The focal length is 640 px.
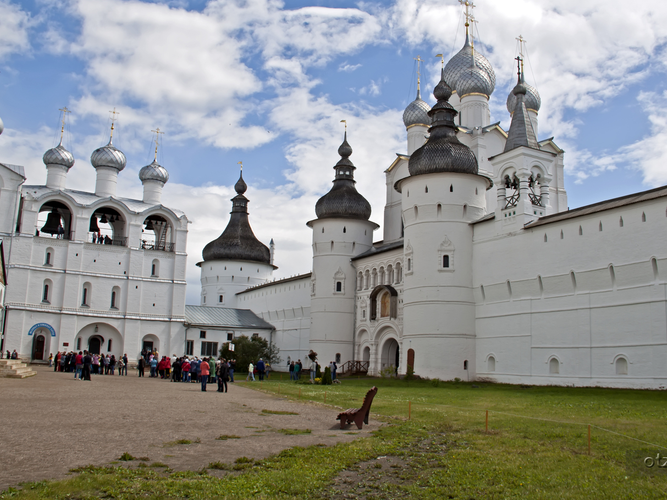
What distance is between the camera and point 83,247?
135ft

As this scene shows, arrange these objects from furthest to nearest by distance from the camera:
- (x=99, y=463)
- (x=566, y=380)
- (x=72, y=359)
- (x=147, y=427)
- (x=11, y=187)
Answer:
(x=11, y=187), (x=72, y=359), (x=566, y=380), (x=147, y=427), (x=99, y=463)

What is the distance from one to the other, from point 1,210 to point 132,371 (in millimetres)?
12799

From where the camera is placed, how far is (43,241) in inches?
1575

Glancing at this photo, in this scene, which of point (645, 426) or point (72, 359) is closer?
point (645, 426)

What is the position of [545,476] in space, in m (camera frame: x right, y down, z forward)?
(2.44, 2.60, 7.27)

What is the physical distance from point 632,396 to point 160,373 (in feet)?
64.3

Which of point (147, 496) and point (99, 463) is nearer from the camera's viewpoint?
point (147, 496)

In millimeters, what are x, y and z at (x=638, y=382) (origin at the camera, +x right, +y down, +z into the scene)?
(10645, 4639, 22085)

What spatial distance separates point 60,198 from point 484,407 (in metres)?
33.7

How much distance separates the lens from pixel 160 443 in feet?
29.5

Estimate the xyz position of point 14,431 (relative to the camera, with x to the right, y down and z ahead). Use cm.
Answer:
(-467, 265, 934)

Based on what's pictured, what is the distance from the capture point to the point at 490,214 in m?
31.7

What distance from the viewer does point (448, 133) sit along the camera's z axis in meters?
33.5

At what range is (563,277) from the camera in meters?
25.3

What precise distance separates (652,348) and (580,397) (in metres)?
4.27

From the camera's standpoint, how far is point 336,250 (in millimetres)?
39938

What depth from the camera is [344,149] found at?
42.6 m

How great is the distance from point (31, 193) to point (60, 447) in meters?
35.8

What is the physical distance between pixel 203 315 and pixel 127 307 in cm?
772

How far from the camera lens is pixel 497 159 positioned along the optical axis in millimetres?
30823

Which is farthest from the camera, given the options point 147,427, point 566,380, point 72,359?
point 72,359

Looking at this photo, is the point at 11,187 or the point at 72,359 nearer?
the point at 72,359
